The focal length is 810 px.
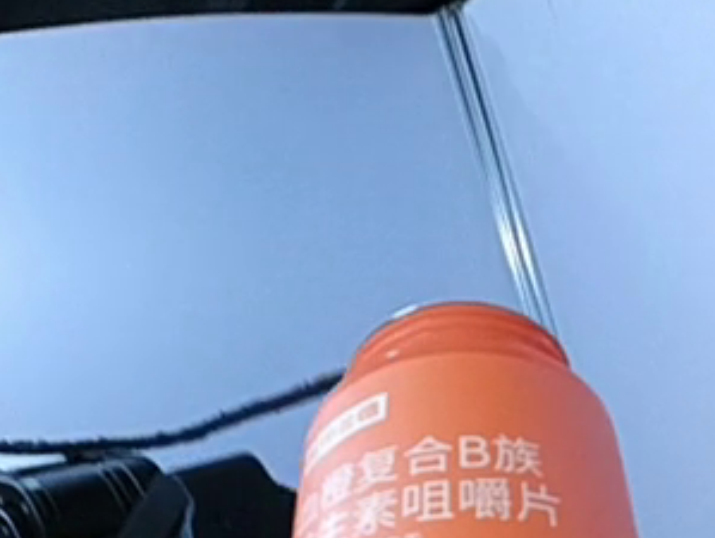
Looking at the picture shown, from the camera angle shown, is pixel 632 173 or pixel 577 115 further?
pixel 577 115

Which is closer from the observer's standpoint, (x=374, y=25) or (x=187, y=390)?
(x=187, y=390)

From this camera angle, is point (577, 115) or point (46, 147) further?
point (577, 115)

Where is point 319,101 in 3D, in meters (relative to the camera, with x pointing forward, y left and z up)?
(1.010, 0.050, 0.210)

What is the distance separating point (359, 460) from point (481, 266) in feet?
3.163

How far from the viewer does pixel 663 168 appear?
83.6 cm

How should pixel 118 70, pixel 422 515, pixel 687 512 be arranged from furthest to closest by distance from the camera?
pixel 118 70
pixel 687 512
pixel 422 515

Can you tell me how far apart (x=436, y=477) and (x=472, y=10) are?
108.8cm

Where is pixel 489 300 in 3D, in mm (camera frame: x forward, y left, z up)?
(1047, -171, -40)

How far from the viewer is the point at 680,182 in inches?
32.05

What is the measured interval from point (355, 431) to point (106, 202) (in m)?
0.821

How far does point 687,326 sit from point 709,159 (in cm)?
18.7

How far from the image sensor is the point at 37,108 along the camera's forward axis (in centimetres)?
86.7

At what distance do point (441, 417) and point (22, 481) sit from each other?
259 mm

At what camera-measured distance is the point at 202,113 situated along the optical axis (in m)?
0.944

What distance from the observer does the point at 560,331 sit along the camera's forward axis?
3.395 ft

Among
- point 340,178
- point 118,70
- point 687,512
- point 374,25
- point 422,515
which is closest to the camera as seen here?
point 422,515

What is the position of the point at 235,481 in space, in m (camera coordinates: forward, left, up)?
(0.273, 0.043, -0.073)

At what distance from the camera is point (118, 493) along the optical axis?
1.057 feet

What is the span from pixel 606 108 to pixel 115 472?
74.1cm

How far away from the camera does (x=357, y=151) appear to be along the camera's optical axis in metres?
1.016

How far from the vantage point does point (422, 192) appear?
1040 mm

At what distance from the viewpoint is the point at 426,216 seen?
3.399ft
